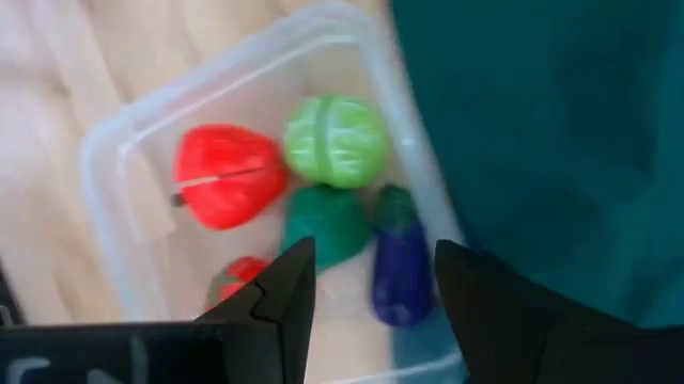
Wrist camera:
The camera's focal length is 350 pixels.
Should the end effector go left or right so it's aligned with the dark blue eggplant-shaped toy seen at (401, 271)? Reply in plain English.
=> To reach the dark blue eggplant-shaped toy seen at (401, 271), the hand has to go right.
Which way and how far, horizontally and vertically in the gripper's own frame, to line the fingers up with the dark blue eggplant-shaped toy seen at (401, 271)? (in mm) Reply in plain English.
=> To center the dark blue eggplant-shaped toy seen at (401, 271) on the tool axis, the gripper moves 20 mm right and 41 mm down.
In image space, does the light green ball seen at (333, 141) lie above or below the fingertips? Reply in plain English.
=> The light green ball seen at (333, 141) appears above the fingertips in the photo.
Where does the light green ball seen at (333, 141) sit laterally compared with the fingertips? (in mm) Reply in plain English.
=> Centering the tool tip on the light green ball seen at (333, 141) calls for a sideways translation of 13 mm left.
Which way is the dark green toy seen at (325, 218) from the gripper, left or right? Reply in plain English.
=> For alignment with the dark green toy seen at (325, 218), the direction of travel is left.
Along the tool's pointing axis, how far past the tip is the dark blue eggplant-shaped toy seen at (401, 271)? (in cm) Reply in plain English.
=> Along the tool axis, the dark blue eggplant-shaped toy seen at (401, 271) sits beyond the tool tip by 5.4 cm.
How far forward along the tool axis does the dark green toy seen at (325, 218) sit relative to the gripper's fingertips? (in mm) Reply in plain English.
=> Ignoring sideways offset, the dark green toy seen at (325, 218) is ahead of the fingertips along the approach axis by 63 mm.
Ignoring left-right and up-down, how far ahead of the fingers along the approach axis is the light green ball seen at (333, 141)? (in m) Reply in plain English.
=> Projected onto the approach axis, the distance from the fingertips to the light green ball seen at (333, 141) comes to 0.068 m.
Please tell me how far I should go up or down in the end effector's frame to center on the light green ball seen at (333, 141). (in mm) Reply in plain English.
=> The gripper's vertical error to the light green ball seen at (333, 141), expressed in its own frame, is 22 mm up.
